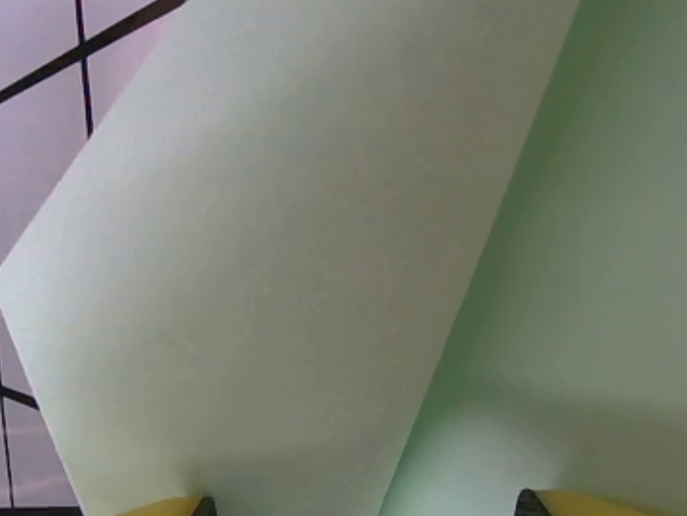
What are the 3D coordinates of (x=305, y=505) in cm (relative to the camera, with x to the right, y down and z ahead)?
(-0.6, 3.7, 11.1)

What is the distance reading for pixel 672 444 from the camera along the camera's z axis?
8.4cm

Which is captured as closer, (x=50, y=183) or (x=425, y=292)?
(x=425, y=292)

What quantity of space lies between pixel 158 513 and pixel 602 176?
0.208ft

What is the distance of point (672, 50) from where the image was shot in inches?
3.15

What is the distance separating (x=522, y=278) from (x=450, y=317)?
1.1 centimetres

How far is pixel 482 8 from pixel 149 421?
6.8 centimetres

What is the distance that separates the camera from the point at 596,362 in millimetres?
91

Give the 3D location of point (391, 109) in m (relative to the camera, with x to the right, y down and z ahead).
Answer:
(0.006, -0.018, 0.091)

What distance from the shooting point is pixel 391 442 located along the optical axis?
0.111 m

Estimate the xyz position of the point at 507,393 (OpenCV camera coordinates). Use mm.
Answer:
(22, 18, 101)

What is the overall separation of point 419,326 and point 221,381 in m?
0.028

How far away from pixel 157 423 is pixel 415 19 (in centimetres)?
6.2

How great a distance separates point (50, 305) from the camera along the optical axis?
0.096 meters

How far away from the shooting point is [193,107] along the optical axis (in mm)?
93

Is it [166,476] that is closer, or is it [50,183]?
[166,476]

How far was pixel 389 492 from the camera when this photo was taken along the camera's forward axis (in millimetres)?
121

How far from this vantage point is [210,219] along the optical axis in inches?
3.74

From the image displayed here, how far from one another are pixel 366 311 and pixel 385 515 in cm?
4.1

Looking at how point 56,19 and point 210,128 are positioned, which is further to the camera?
point 56,19

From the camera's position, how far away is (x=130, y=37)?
6.77 inches
